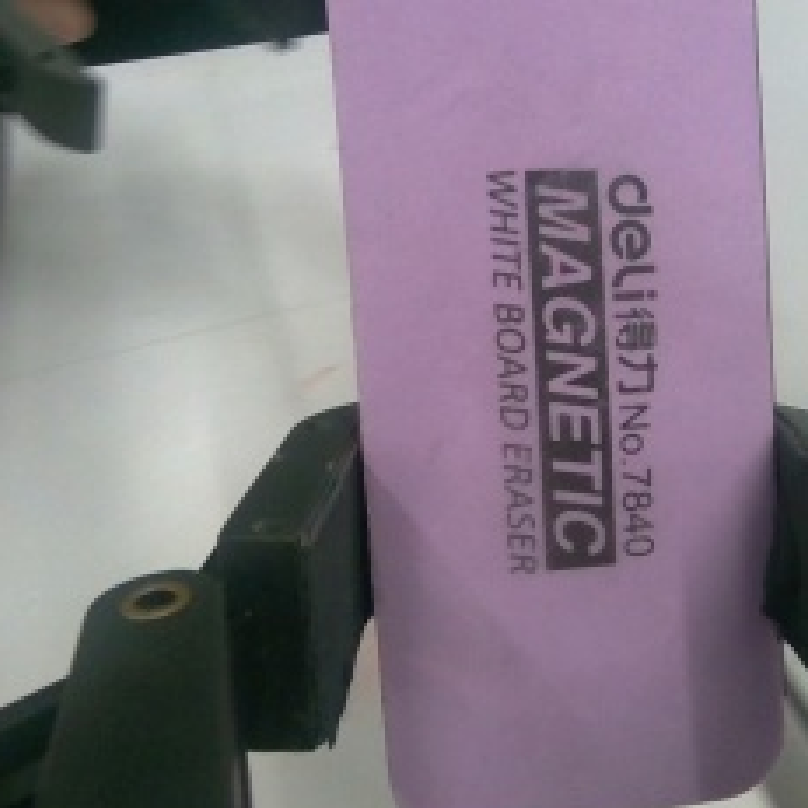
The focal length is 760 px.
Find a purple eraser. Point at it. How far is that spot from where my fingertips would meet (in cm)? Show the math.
Where the fingertips would meet: pixel (558, 477), depth ≈ 11.2 cm
Purple eraser: pixel (554, 148), depth ≈ 8.8 cm
Forward = object depth - fingertip depth = 8.8 - 11.2 = -2.4 cm
Right of the fingertips ≈ -0.2 cm
Down from the fingertips ≈ -4.0 cm
Distance = √(forward² + right² + down²) = √((-2.4)² + (-0.2)² + (-4.0)²) = 4.7 cm
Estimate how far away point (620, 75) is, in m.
0.088
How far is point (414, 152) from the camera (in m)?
0.086
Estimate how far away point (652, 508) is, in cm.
9.1
